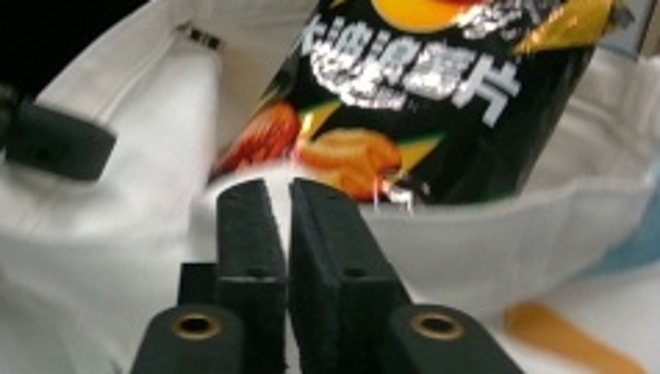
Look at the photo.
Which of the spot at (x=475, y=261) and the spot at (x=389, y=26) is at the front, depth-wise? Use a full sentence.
The nearer to the camera, of the spot at (x=475, y=261) and the spot at (x=389, y=26), is the spot at (x=475, y=261).
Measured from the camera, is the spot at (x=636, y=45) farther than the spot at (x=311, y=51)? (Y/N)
Y.
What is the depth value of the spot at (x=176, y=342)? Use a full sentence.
The spot at (x=176, y=342) appears at a camera distance of 6.4 cm.
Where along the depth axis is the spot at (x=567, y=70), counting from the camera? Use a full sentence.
Along the camera's viewing axis, the spot at (x=567, y=70) is 25.2 cm out.
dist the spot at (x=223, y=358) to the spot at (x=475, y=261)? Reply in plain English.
Straight-line distance, the spot at (x=223, y=358) to the spot at (x=475, y=261): 16.3 cm.
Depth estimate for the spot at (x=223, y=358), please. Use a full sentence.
The range from the camera to the spot at (x=223, y=358) is 6.2 cm.
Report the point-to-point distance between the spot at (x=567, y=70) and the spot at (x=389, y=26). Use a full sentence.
The distance separating the spot at (x=567, y=70) and the spot at (x=389, y=26) is roughly 7.1 cm.
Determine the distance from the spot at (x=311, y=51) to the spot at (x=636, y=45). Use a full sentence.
Between the spot at (x=311, y=51) and the spot at (x=636, y=45), the distance is 138.2 cm.
